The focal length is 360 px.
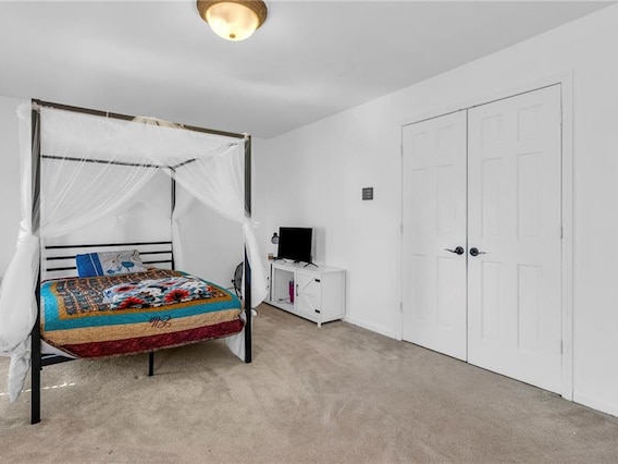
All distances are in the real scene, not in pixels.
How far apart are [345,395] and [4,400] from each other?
243 centimetres

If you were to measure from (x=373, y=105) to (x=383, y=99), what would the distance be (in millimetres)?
143

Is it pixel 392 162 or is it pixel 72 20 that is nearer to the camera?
pixel 72 20

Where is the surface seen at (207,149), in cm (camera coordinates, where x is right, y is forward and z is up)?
(-93, 322, 74)

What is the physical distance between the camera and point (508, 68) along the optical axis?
2.94 meters

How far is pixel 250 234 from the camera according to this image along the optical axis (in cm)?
326

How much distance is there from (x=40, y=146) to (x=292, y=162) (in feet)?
11.6

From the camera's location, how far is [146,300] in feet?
9.58

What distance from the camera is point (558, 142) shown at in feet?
8.70

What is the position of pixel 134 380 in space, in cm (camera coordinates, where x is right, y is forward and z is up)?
(-140, 282, -119)

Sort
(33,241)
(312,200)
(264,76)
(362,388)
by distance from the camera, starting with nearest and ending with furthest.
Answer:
(33,241)
(362,388)
(264,76)
(312,200)

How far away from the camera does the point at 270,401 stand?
2.54 meters

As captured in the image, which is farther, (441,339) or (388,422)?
(441,339)

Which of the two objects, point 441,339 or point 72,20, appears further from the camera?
point 441,339

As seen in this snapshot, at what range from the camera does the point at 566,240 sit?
2.62 metres

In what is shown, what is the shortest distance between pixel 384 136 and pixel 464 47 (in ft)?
4.06

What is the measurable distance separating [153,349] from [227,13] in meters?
2.42

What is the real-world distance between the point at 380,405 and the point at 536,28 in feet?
9.64

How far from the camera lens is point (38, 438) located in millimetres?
2061

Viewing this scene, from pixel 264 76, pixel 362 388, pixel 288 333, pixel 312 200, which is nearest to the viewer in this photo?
pixel 362 388

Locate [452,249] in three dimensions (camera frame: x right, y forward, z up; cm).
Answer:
(133, 336, -17)

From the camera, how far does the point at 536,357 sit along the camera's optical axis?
279 centimetres

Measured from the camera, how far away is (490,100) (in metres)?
3.04
